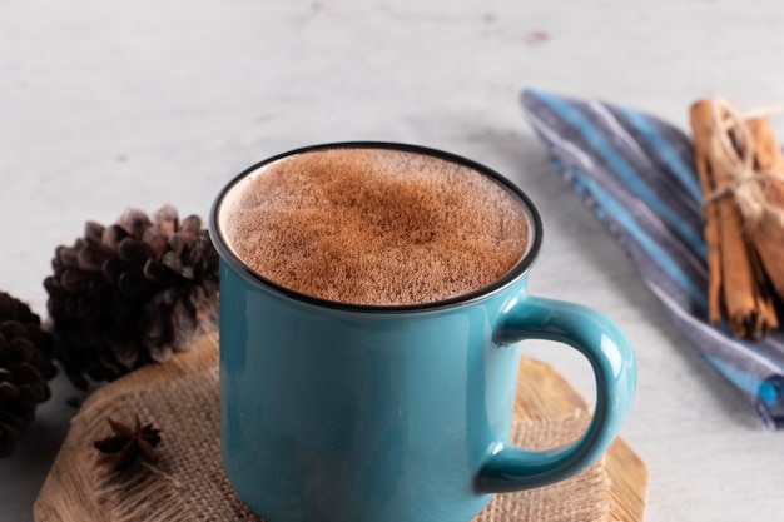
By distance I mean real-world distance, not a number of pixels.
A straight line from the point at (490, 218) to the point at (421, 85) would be 12.2 inches long.
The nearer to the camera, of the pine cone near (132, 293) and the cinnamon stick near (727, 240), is the pine cone.
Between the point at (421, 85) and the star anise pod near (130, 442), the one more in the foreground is the star anise pod near (130, 442).
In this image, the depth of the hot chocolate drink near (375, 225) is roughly 15.8 inches.
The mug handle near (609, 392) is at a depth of 15.3 inches.
